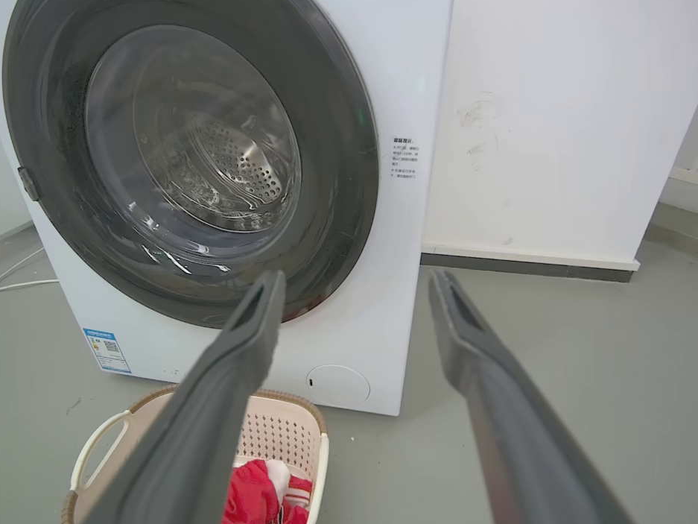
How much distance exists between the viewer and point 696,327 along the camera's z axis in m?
0.918

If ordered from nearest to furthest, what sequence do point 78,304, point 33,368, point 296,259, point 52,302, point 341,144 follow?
point 341,144, point 296,259, point 78,304, point 33,368, point 52,302

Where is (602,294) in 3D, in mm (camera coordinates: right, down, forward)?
(728, 92, 1043)

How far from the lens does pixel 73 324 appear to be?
92.3 cm

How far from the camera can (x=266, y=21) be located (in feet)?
1.136

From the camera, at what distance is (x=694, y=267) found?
1168mm

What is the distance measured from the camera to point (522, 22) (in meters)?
0.821

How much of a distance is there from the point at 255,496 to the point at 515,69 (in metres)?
1.011

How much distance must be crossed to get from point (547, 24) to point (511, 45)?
0.085 metres

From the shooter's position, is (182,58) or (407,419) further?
(407,419)

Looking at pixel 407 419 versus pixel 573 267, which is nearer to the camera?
pixel 407 419

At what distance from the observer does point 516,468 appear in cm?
6.0

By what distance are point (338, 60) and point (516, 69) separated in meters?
0.720

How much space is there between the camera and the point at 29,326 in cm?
91.4

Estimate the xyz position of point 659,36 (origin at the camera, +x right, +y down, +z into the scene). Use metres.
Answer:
(0.701, -0.510, 0.789)

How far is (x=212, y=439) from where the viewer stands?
6.7 centimetres

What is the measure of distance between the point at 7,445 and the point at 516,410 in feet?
3.000

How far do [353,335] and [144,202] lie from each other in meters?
0.386

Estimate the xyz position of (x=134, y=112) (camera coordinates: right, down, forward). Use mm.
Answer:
(-295, -206, 498)

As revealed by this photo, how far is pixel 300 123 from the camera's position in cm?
40.4

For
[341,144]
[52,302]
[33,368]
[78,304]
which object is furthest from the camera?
[52,302]

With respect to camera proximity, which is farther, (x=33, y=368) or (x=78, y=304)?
(x=33, y=368)

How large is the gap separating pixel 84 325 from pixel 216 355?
76.7cm
